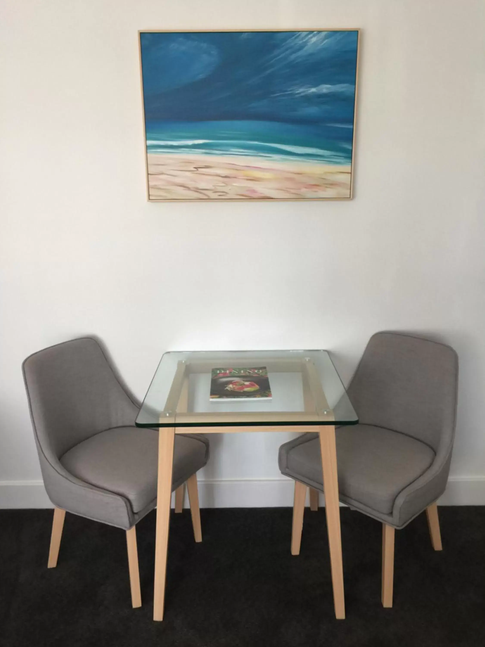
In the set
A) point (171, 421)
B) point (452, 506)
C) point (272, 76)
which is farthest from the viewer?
point (452, 506)

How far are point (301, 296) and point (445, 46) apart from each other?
1146 millimetres

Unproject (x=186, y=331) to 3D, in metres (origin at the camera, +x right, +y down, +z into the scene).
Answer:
(-0.25, 0.04, 2.17)

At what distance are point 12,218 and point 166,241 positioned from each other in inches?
26.3

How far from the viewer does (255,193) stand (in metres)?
2.01

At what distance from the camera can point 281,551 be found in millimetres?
2053

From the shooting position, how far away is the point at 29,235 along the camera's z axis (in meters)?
2.07

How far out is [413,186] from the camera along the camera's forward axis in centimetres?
202

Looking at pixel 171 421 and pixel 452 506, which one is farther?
pixel 452 506

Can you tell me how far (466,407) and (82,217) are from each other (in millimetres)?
1972

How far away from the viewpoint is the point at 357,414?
2.02 m

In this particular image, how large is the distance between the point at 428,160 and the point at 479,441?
1.34m

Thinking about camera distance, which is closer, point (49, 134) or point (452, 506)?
point (49, 134)

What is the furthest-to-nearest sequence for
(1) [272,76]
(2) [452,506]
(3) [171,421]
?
(2) [452,506], (1) [272,76], (3) [171,421]

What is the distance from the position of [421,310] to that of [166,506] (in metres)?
1.37

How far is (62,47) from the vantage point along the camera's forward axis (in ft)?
6.20

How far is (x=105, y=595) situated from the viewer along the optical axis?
1.84 m

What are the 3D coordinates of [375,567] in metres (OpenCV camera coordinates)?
(0.55, 1.00, 1.96)

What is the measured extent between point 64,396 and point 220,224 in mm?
975

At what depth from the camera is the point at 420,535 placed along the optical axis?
2143 millimetres

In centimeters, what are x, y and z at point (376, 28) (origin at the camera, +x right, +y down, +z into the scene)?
(53, -116, 186)

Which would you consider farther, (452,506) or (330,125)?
(452,506)

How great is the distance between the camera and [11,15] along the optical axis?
1859 millimetres
